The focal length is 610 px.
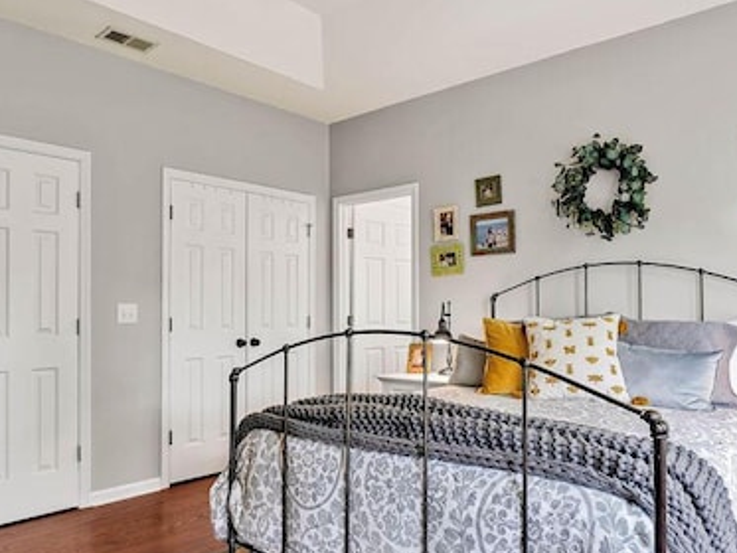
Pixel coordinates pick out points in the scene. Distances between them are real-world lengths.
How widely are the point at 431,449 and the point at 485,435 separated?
0.51ft

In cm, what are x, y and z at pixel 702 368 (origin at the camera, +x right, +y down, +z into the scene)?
(140, 39, 250)

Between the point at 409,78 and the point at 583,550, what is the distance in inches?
129

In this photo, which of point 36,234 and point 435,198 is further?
point 435,198

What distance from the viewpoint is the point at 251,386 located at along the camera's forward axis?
430 cm

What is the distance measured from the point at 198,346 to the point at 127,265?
69cm

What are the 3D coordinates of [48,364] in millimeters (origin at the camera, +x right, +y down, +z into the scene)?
(-1758, 492, 3336)

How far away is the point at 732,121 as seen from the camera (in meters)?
3.05

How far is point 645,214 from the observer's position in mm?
3267

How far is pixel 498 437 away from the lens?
60.1 inches

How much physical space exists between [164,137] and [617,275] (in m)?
2.87

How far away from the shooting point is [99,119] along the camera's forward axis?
3.65 meters

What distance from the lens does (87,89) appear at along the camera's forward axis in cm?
361

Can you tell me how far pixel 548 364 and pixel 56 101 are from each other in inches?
117

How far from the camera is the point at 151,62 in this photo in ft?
12.5

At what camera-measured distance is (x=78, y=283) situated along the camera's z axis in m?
3.48

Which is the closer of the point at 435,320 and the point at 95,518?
the point at 95,518

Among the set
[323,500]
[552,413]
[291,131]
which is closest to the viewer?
[323,500]

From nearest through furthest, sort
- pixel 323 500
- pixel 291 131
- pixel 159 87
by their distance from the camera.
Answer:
pixel 323 500 < pixel 159 87 < pixel 291 131

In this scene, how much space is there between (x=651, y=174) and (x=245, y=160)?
104 inches

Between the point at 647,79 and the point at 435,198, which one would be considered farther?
the point at 435,198

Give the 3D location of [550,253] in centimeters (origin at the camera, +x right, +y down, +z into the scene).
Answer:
(110, -13, 366)

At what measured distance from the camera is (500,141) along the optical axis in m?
3.93
